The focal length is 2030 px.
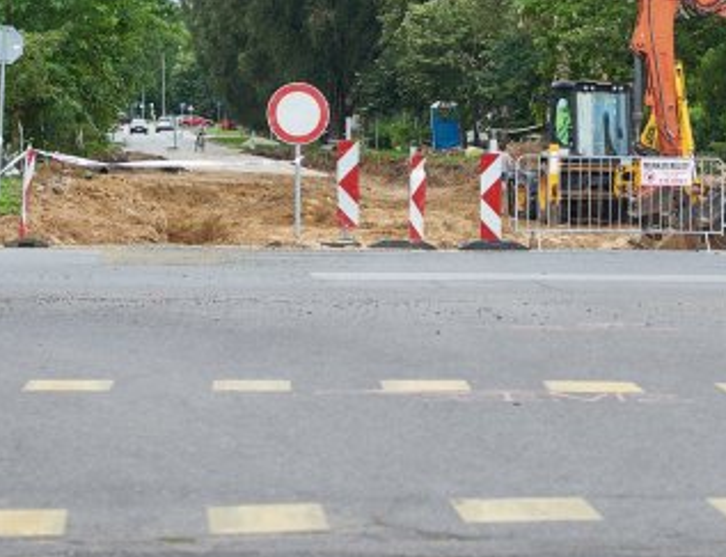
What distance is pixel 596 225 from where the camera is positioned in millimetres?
26499

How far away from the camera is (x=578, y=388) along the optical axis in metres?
10.8

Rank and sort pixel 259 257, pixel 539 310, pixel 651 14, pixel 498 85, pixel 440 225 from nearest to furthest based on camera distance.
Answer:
pixel 539 310 → pixel 259 257 → pixel 651 14 → pixel 440 225 → pixel 498 85

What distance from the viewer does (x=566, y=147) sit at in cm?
3283

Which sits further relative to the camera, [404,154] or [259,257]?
[404,154]

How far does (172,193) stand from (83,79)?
3460 mm

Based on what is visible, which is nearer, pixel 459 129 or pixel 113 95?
pixel 113 95

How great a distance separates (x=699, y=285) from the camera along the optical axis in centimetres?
1705

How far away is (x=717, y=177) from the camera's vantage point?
26.2m

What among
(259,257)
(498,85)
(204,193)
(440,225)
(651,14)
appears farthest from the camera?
(498,85)

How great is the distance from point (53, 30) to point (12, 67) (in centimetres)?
187

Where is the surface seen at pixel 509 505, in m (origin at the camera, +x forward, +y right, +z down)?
(7.68, 0.55, 0.86)

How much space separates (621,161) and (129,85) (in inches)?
840

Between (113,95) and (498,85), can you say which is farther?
(498,85)

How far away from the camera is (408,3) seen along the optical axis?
218ft

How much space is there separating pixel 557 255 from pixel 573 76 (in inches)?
1160

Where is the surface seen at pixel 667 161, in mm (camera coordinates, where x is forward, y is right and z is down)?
(24208, 3662, -1402)

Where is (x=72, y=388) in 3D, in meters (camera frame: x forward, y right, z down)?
(10.57, -1.49, 0.56)

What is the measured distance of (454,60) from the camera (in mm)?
64269

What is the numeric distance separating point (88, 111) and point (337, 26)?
85.6 feet

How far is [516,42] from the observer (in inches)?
2355

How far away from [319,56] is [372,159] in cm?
472

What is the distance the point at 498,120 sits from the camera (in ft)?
210
